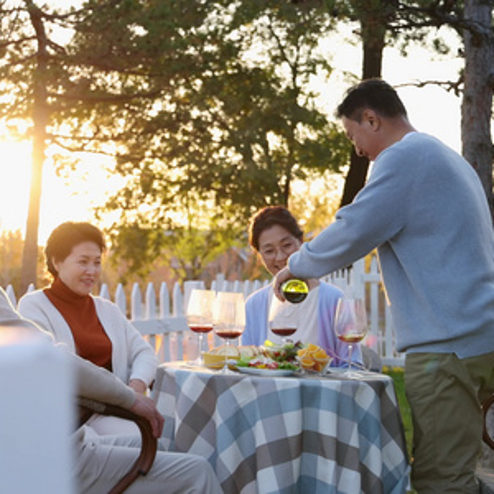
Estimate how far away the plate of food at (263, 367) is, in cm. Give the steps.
Edges: (235, 362), (299, 370)
Actual span: about 24.4 cm
Span in the image = sqrt((299 - 235)^2 + (370 - 362)^2) = 64 px
Focal length: about 930 px
Distance = focal length * actual span / span in the image = 930 * 24.4 / 64 = 354.6 cm
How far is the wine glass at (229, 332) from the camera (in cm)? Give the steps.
Edges: (226, 291), (226, 368)
Actual span: about 31.4 cm
Span in the image = 368 - 291 = 77 px
Distance = focal length * actual span / span in the image = 930 * 31.4 / 77 = 379.2 cm
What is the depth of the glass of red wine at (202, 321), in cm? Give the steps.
Edges: (201, 288), (197, 362)
Actual span: about 31.3 cm
Span in the image = sqrt((201 - 197)^2 + (362 - 288)^2) = 74 px
Distance = focal length * actual span / span in the image = 930 * 31.3 / 74 = 393.4 cm
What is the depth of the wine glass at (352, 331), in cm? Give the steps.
Edges: (350, 295), (350, 368)
Actual span: about 26.8 cm
Span in the image = 368 - 295 = 73 px
Distance = focal length * actual span / span in the image = 930 * 26.8 / 73 = 341.4 cm
